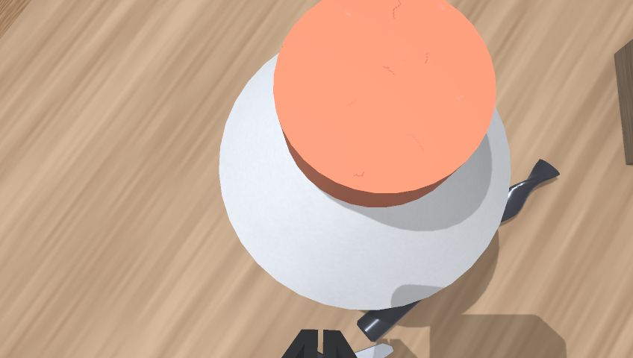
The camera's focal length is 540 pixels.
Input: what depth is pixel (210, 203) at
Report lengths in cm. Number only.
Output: 22.2
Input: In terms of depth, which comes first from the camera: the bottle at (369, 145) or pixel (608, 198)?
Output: bottle at (369, 145)
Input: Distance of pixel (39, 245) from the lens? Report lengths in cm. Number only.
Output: 22.1
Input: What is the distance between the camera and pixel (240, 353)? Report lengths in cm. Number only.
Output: 21.0
